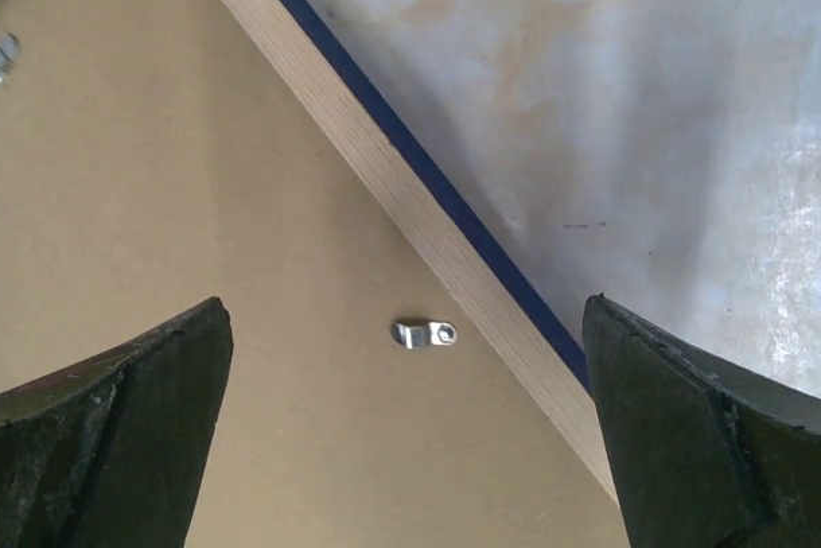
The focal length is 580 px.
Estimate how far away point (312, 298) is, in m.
0.206
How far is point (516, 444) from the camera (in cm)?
19.1
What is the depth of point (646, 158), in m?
0.159
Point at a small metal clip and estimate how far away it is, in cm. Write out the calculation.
Position in the image: (420, 333)
Edges: (392, 334), (456, 334)
Span in pixels = 456 - 392 = 64 px
True span: about 2.2 cm
Depth = focal length * true span / span in pixels = 580 * 2.2 / 64 = 19.9 cm
